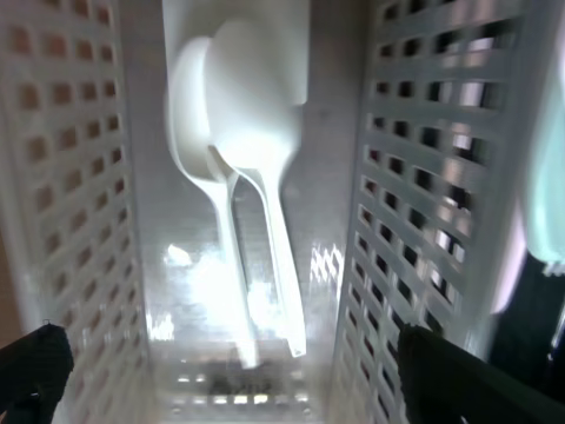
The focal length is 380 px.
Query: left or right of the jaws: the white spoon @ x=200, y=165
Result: Should be left.
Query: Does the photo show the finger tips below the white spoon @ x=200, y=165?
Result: Yes.
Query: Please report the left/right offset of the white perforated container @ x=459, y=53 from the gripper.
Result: 6.6 cm to the right.
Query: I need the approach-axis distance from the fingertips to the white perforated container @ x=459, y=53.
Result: Estimated 4.5 cm.
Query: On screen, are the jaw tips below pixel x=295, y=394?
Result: No.
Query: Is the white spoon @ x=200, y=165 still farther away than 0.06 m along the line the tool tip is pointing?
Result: Yes
